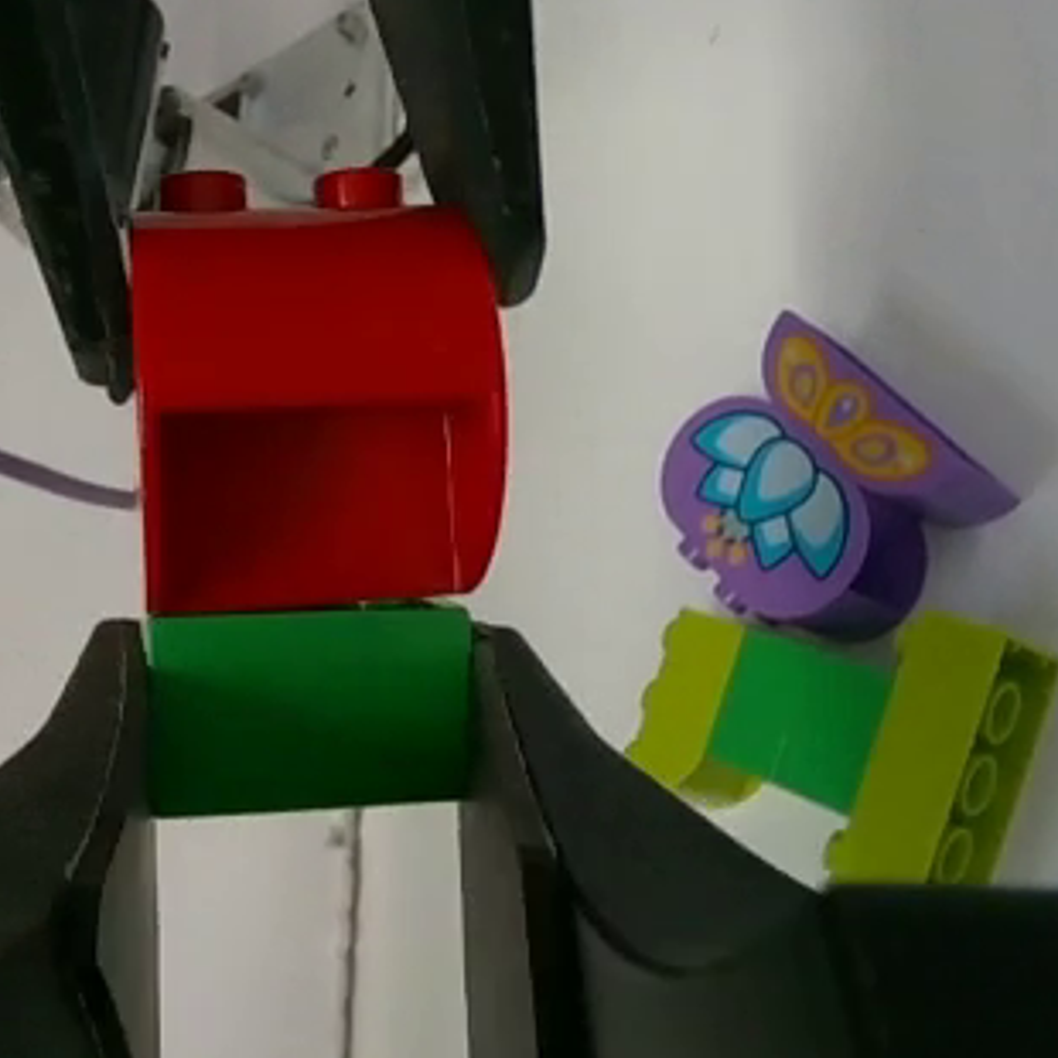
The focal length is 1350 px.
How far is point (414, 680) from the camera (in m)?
0.127
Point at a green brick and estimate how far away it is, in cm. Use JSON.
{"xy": [281, 711], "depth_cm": 12.6}
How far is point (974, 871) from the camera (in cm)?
28.3
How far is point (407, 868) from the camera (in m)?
0.406
